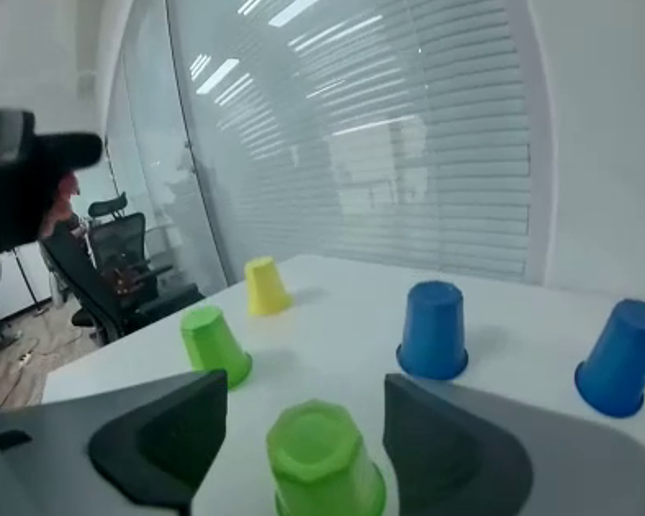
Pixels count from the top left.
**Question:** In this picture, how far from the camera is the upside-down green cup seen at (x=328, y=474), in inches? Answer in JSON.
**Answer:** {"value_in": 3.5}

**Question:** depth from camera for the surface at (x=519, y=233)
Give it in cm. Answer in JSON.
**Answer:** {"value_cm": 33.5}

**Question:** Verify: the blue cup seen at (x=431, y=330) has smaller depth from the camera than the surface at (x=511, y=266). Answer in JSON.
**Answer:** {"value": true}

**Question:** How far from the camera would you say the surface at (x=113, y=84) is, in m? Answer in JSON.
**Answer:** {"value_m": 1.641}

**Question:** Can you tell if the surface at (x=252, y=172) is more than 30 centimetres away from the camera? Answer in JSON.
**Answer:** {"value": true}

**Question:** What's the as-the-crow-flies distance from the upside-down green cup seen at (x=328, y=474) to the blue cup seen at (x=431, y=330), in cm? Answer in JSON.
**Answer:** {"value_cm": 15.3}

